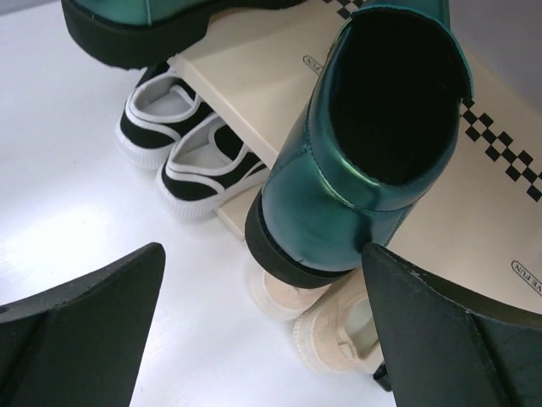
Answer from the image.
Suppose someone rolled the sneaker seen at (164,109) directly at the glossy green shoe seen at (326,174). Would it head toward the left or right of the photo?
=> right
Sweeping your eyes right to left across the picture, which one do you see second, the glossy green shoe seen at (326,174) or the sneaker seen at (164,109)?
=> the sneaker
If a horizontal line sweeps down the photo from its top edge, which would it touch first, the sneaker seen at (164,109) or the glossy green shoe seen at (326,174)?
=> the sneaker
